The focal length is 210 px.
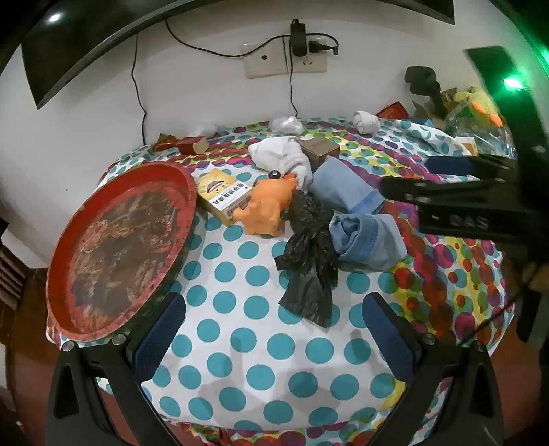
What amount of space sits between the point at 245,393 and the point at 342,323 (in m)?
0.107

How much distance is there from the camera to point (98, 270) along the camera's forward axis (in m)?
0.243

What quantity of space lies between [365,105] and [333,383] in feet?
1.681

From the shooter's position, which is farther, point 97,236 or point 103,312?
point 97,236

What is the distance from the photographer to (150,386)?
0.145 meters

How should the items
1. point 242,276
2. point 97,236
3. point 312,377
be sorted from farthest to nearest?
point 97,236 > point 242,276 > point 312,377

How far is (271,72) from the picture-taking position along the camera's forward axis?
340 mm

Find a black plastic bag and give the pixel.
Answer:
[309,261]

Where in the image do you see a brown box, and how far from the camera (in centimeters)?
(319, 149), 26.7 centimeters

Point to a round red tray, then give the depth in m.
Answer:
(117,247), 0.266 m

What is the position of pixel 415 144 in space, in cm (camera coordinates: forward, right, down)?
(33.6, 29.2, -18.3)

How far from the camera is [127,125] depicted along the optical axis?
40.6 centimetres

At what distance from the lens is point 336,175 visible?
0.749ft

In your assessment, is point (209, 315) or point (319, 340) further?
point (209, 315)

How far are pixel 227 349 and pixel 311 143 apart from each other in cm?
27.5

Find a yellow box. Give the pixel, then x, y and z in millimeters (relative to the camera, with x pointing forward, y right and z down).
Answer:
(223, 196), at (253, -62, -46)

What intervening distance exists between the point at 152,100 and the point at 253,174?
1.120ft

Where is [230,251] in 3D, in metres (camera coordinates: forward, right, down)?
(0.237, -0.049, 0.021)

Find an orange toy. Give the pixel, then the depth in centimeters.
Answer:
(268, 206), 22.2 centimeters

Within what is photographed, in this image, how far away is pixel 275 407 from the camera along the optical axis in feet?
0.435

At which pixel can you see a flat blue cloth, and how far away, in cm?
(347, 189), 22.0 cm

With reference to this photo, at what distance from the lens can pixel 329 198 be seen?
0.234 metres

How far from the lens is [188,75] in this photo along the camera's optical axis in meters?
0.333
